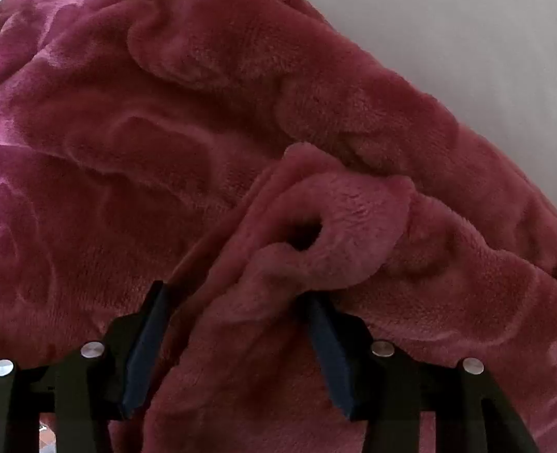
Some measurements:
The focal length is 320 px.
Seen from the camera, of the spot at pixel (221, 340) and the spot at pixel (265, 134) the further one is the spot at pixel (265, 134).
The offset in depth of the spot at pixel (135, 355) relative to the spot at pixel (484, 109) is -2.6 inches.
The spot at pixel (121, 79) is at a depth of 4.9 inches.
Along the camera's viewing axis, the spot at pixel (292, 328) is 4.7 inches out.
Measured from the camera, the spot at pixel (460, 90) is 5.6 inches away.
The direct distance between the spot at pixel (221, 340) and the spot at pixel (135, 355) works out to 1.2 inches.
